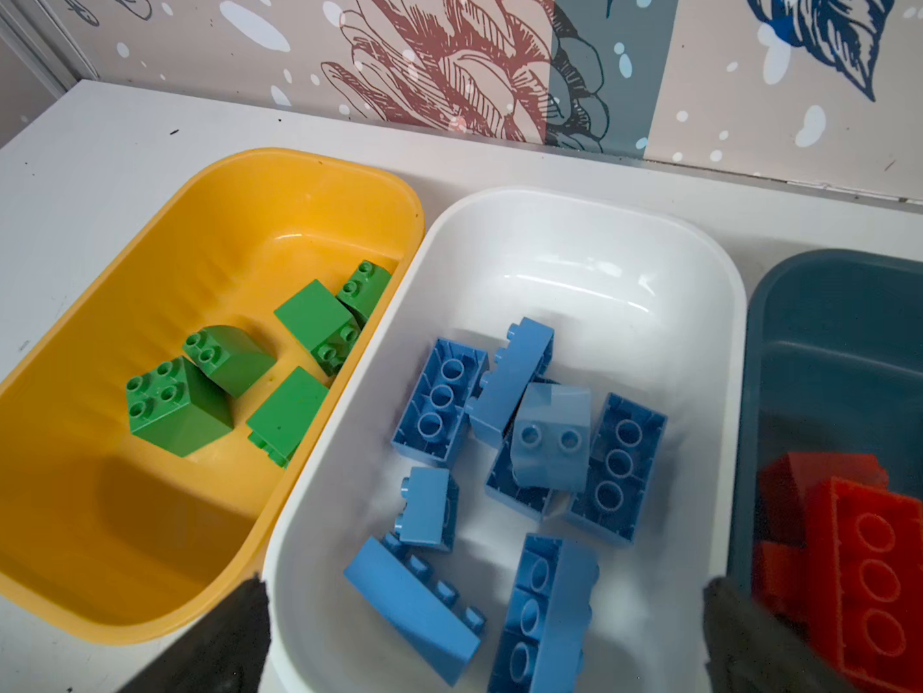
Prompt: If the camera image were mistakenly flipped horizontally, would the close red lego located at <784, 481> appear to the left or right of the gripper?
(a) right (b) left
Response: (b)

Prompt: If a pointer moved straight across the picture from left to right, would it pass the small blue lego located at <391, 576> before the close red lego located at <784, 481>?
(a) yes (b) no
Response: (a)

